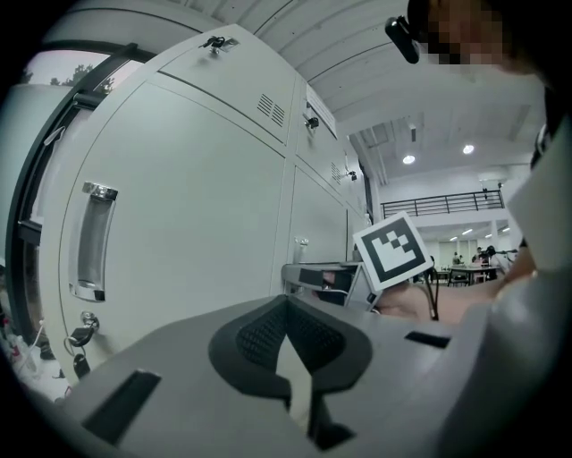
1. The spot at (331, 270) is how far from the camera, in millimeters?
Roughly 163 mm from the viewpoint.
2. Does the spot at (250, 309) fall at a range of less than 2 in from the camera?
no
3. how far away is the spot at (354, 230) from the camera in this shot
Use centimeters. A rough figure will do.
Roughly 52 cm.
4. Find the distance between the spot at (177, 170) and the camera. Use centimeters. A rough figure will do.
12 cm from the camera.
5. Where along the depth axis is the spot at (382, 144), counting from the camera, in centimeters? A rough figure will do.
I'd estimate 389 cm.
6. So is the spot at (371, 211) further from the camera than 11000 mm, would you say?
no
